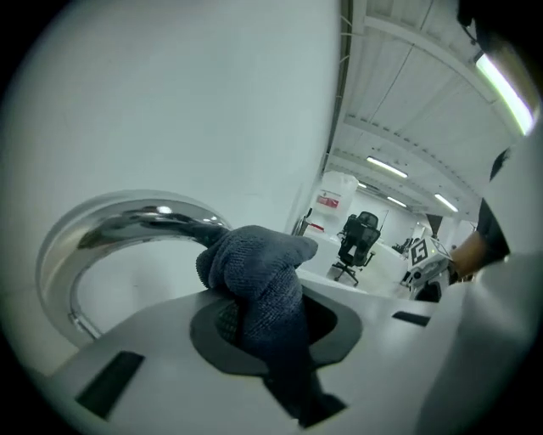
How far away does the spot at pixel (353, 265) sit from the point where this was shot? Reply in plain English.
It's roughly 178.6 centimeters from the lens.
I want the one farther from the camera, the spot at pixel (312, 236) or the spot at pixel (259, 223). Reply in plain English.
The spot at pixel (312, 236) is the farther one.
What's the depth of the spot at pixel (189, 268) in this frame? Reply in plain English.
The spot at pixel (189, 268) sits about 19.1 centimeters away.
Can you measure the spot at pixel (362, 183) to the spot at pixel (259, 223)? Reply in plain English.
The distance is about 534.1 centimeters.
